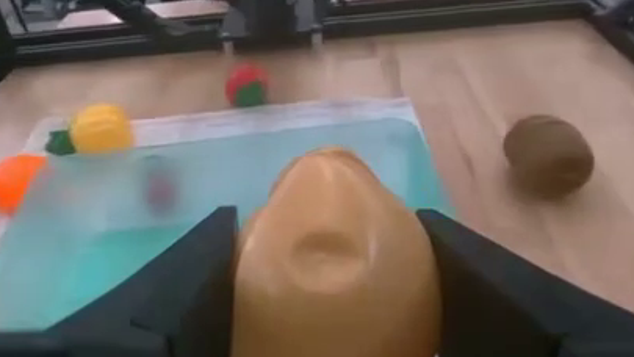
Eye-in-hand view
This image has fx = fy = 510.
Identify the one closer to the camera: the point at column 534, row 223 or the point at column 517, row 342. The point at column 517, row 342.
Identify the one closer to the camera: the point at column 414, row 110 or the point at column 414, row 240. The point at column 414, row 240.
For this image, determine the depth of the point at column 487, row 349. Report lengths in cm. 7.9 cm.
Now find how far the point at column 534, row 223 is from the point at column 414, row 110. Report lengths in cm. 16.4 cm.
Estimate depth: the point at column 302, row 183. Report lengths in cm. 8.8 cm.
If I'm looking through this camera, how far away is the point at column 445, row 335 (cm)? 9.3 cm.
